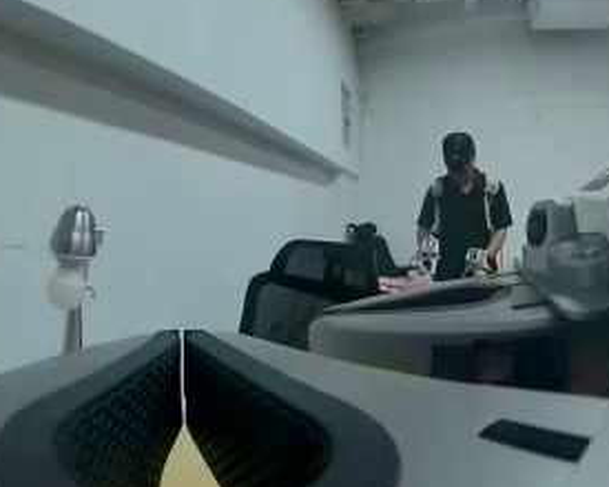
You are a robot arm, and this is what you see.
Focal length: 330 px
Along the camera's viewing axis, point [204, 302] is 1.37 m out.
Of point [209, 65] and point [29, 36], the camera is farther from point [209, 65].
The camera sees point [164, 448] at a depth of 0.10 m.
